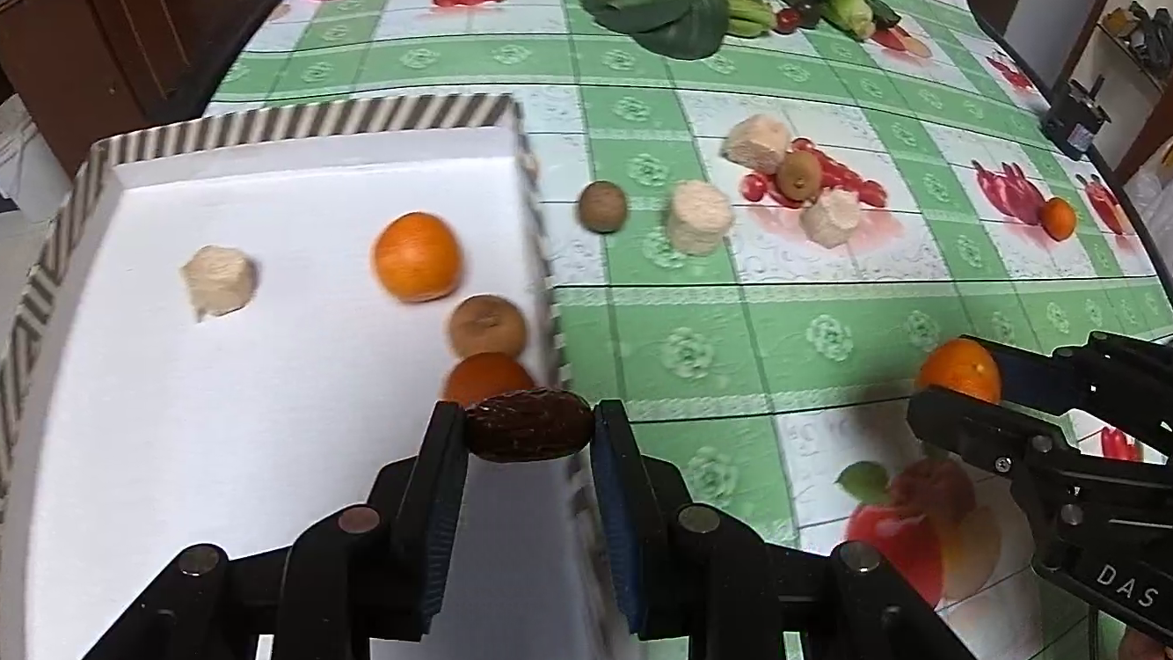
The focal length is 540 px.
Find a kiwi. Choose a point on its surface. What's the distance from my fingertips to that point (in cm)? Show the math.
Where the fingertips would meet: pixel (526, 418), depth ≈ 13.1 cm
Kiwi: pixel (487, 321), depth ≈ 17.9 cm
Forward = object depth − fingertip depth = 17.9 − 13.1 = 4.8 cm
Right of the fingertips ≈ -1.3 cm
Down from the fingertips ≈ -2.0 cm
Distance = √(forward² + right² + down²) = √(4.8² + (-1.3)² + (-2.0)²) = 5.4 cm
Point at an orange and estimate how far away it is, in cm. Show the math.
Position in the image: (418, 250)
Edges: (397, 218), (437, 298)
Span in the image = √((437 − 397)² + (298 − 218)²) = 89 px
Actual span ≈ 3.3 cm
Depth = focal length × actual span / span in the image = 540 × 3.3 / 89 = 20.0 cm
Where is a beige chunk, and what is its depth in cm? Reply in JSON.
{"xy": [218, 277], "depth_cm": 19.2}
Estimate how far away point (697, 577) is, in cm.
6.9
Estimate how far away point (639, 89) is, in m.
0.302
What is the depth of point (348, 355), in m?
0.195
